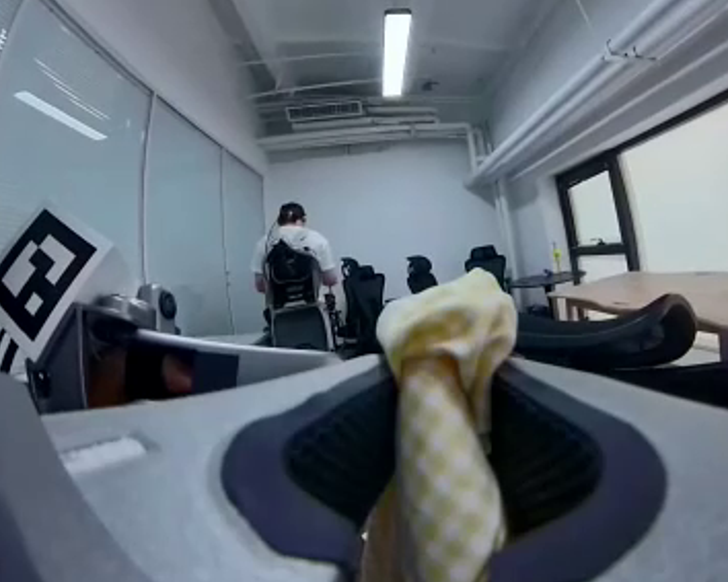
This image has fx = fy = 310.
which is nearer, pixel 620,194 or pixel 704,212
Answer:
pixel 704,212
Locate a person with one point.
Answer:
293,214
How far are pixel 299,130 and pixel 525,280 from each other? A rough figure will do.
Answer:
~12 ft
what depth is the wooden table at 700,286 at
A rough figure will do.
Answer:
~3 ft
